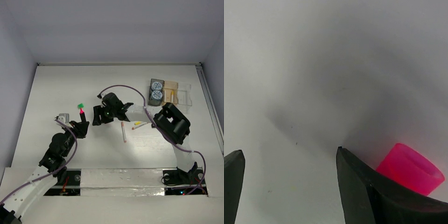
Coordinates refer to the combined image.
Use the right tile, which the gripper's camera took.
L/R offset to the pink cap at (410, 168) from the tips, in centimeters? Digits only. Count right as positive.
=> +5.9
